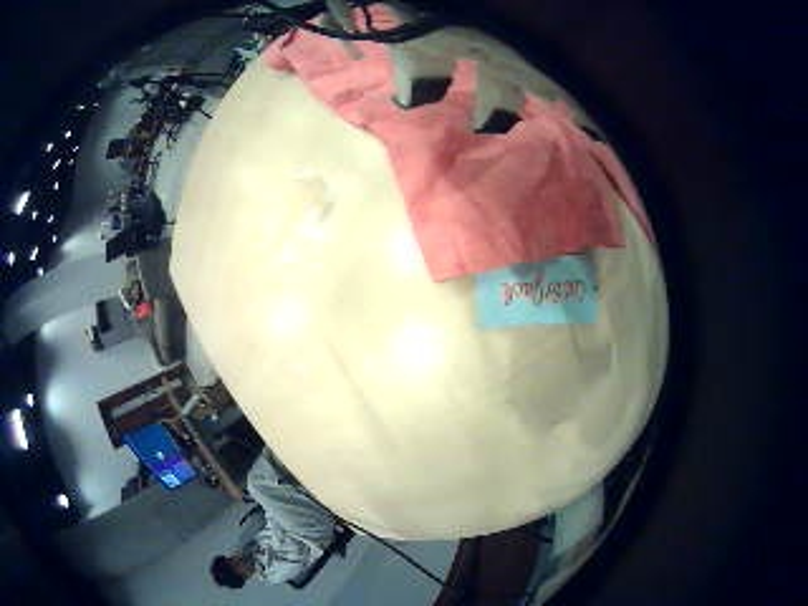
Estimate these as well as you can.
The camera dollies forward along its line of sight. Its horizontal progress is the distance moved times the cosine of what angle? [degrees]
76

